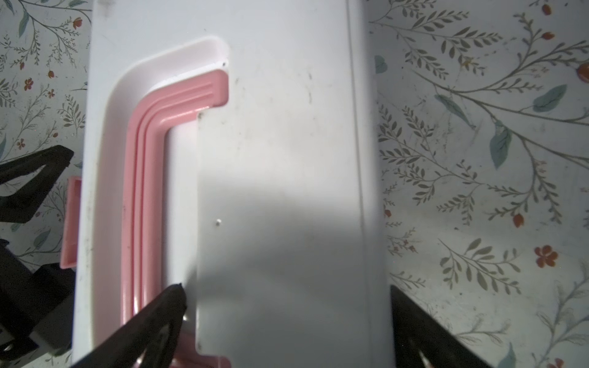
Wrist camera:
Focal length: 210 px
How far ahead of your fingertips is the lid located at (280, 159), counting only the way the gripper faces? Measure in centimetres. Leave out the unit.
1.3
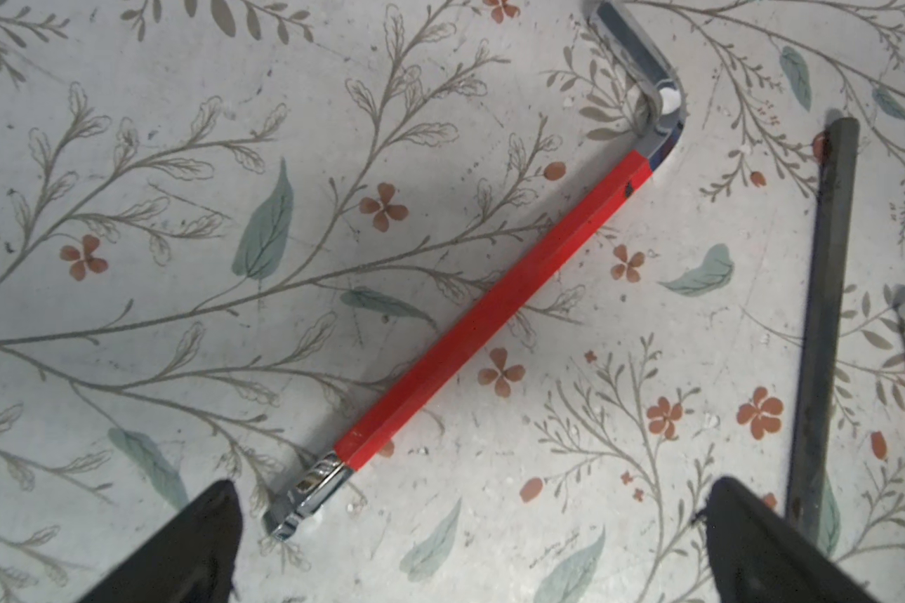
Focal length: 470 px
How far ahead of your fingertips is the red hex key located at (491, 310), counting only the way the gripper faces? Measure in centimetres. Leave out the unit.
5.8
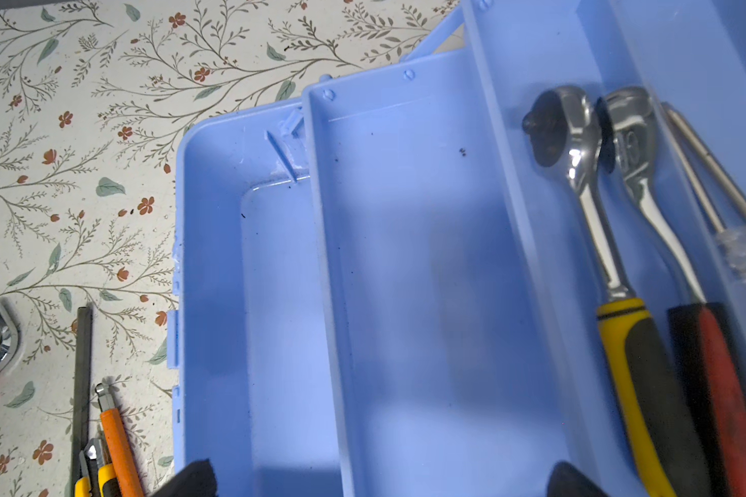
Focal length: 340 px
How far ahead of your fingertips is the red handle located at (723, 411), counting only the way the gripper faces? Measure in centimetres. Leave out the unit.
1.5
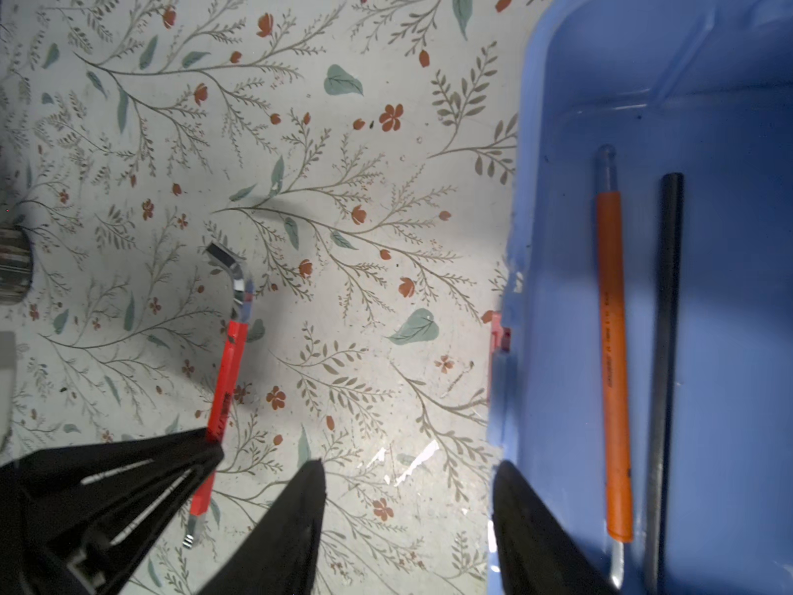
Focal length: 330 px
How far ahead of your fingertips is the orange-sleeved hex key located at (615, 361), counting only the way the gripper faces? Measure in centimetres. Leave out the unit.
6.7
